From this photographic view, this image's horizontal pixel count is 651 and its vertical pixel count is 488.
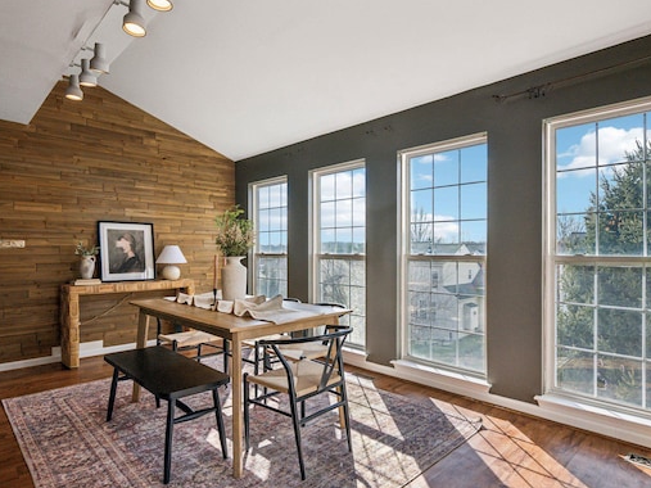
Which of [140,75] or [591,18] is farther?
[140,75]

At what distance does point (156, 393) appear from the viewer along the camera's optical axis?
2.25 meters

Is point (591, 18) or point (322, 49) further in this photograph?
point (322, 49)

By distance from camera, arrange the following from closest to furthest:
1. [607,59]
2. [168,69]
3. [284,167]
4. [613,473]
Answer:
[613,473] → [607,59] → [168,69] → [284,167]

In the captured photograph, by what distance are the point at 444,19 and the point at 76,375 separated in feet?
15.0

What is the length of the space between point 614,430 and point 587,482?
702mm

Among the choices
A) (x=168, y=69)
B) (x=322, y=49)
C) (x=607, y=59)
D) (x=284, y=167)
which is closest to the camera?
(x=607, y=59)

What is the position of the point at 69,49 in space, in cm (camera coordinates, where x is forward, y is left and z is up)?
(279, 171, 130)

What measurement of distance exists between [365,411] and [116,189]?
4010 millimetres

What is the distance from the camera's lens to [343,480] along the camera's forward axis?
7.25 feet

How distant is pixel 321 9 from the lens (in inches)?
121

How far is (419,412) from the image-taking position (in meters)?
3.13

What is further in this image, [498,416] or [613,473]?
[498,416]

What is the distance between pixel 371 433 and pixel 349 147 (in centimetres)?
296

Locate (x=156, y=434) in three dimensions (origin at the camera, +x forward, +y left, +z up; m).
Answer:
(2.75, 1.14, -1.28)

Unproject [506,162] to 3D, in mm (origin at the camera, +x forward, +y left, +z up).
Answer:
(3283, -1449, 650)

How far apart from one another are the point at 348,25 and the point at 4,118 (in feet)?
12.2

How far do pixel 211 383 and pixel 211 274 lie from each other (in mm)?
3681

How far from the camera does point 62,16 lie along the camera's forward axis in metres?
2.41

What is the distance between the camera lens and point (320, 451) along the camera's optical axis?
99.6 inches

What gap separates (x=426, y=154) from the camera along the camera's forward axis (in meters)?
3.96

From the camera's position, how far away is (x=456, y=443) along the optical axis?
264 centimetres

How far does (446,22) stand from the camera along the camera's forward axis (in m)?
2.90
